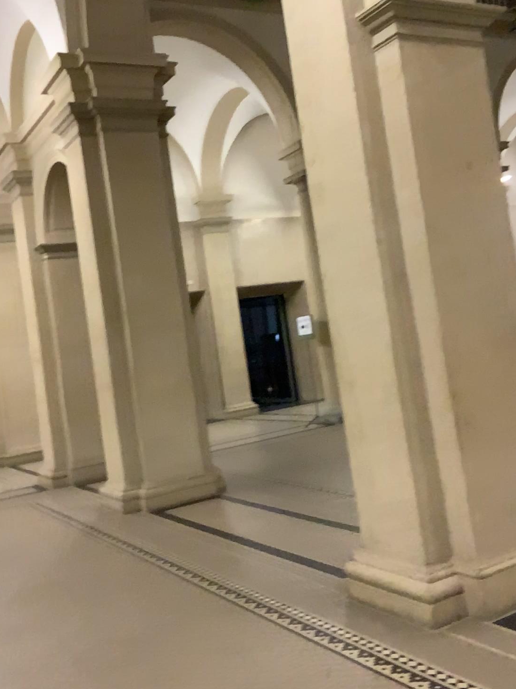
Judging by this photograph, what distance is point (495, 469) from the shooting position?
3.98m

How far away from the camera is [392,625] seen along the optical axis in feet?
12.7

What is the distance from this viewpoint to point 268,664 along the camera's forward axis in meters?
3.65

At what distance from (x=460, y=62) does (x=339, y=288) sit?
138 centimetres

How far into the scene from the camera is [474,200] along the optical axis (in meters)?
4.04

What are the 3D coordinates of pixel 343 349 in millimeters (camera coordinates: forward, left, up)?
(4333, -484, -25)

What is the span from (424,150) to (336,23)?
2.88 feet

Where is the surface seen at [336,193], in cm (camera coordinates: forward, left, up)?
(420, -44, 84)

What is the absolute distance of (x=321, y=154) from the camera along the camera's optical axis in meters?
4.28

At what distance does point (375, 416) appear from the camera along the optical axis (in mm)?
4219

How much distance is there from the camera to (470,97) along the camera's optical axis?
4065mm

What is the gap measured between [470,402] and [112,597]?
2579 mm

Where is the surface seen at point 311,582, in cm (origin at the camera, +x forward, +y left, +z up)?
(468, -32, -144)

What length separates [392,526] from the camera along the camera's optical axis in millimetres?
4212

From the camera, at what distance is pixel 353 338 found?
4.25 metres

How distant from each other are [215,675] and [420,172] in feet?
8.73

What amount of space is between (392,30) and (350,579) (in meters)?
3.14
